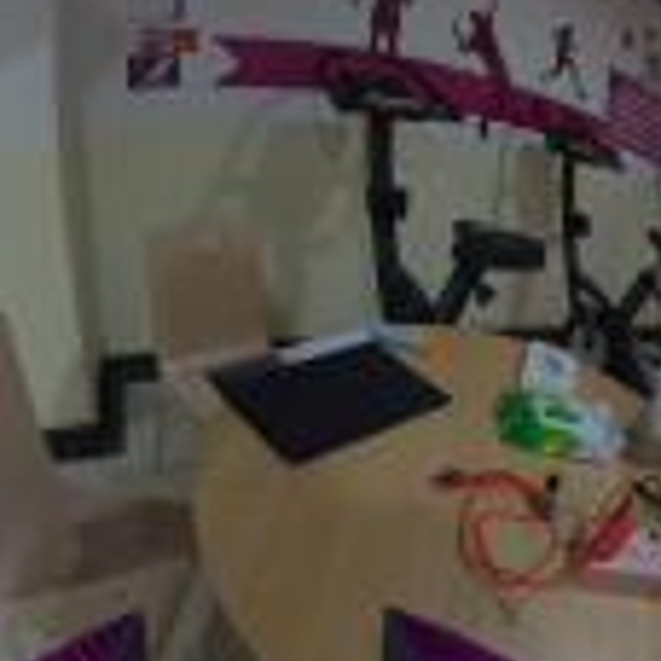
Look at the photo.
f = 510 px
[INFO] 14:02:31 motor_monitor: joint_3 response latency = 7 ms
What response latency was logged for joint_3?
The logged response latency for joint_3 was 7 ms.
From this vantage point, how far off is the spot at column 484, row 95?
7.2 ft
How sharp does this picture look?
Quite blurry and low resolution
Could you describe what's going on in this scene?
A round wooden table holds a black mat, a green and white packet, a coiled orange cable and a few other small items. Pale wooden chairs stand beside it, and exercise bikes are lined up near a wall decorated with a magenta band and sporty silhouettes.
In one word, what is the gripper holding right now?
Nothing
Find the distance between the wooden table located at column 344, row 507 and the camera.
1.9 ft
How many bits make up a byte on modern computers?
Eight bits
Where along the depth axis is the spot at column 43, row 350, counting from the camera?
4.9 ft
